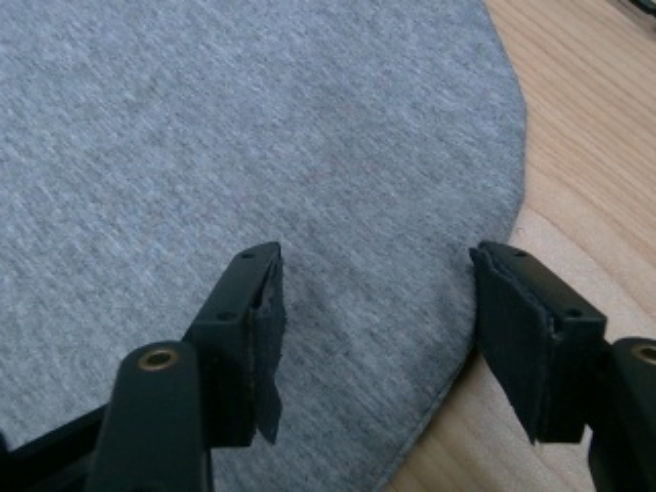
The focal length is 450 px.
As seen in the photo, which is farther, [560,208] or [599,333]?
[560,208]

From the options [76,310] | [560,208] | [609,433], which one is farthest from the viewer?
[560,208]

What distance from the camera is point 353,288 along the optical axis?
0.10m

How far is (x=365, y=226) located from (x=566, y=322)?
0.05 metres

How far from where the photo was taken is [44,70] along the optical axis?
0.419 ft

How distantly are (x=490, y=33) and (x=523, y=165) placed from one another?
4.7 cm

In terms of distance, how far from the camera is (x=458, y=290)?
0.10 metres

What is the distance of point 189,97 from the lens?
0.404 feet

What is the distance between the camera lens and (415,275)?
97 mm

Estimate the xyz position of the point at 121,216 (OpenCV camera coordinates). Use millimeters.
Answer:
(-48, -7, 105)

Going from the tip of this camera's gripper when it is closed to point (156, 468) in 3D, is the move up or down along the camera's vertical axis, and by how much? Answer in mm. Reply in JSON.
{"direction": "down", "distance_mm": 18}

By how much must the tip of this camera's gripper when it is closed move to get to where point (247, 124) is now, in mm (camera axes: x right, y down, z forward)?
(-36, -44, 20)

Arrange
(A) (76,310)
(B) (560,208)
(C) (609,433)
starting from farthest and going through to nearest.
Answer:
(B) (560,208)
(A) (76,310)
(C) (609,433)

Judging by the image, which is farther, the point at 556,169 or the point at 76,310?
the point at 556,169

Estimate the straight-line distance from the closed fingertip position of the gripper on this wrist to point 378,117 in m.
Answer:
0.05

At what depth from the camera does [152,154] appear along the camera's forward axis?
0.422ft

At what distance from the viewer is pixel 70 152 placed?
115 millimetres

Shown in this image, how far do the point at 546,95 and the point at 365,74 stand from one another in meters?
0.06

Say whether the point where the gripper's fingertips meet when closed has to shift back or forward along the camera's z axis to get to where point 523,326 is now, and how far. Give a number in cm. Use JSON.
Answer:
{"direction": "back", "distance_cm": 3.6}

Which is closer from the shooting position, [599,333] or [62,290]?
[599,333]

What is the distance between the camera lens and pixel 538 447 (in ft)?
0.34

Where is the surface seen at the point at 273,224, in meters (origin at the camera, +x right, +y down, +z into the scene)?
(-0.013, -0.005, 0.104)

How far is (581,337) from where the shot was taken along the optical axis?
0.219ft

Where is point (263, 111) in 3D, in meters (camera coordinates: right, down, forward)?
(-0.019, -0.040, 0.133)

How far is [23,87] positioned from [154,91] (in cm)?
3.7

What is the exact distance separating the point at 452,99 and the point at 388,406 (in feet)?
0.30

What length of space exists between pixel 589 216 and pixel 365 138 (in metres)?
0.06
